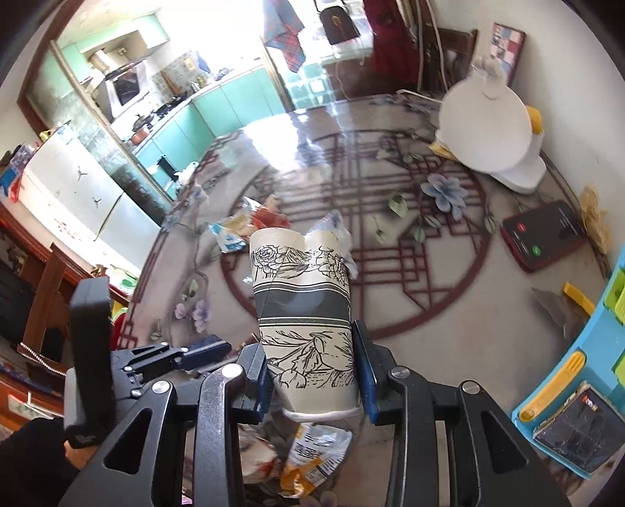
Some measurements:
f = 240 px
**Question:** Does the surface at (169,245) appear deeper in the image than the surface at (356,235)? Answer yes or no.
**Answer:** yes

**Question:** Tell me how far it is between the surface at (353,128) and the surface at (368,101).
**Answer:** 0.167 metres

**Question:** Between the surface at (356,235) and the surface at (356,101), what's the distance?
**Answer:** 0.486 metres

